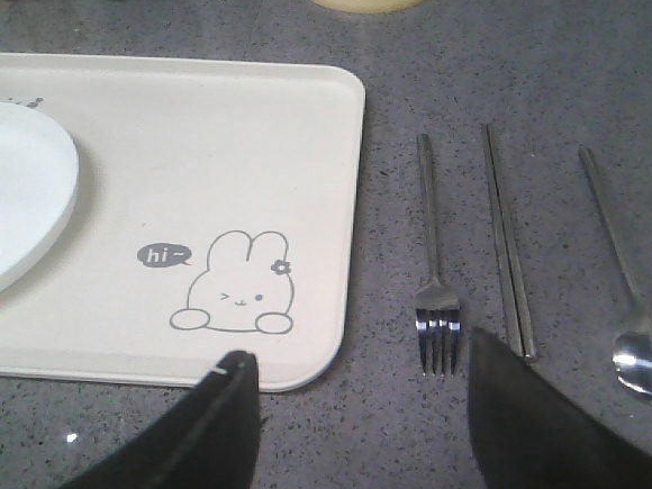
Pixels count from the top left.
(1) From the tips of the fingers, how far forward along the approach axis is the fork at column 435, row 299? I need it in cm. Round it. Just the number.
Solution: 18
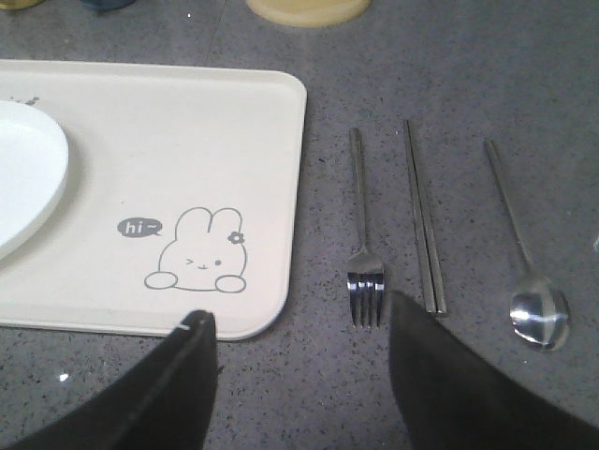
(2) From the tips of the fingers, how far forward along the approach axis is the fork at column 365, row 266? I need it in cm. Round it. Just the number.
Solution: 18
